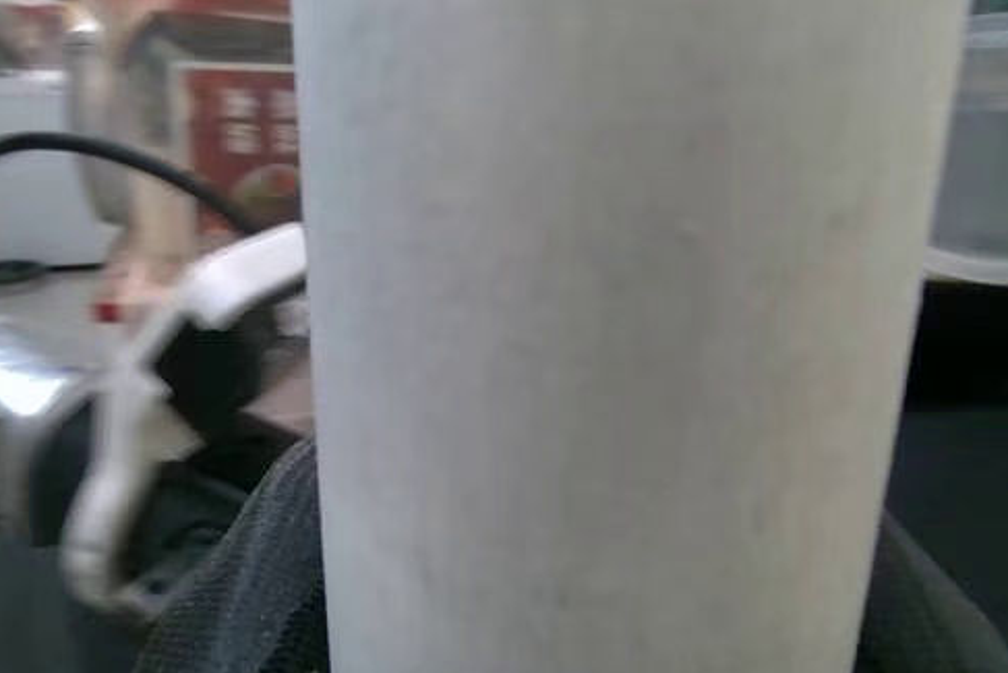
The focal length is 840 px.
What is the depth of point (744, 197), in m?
0.051
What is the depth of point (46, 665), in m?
0.280
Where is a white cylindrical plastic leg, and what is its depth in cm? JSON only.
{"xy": [628, 108], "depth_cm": 5.0}
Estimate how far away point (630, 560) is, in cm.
5.1
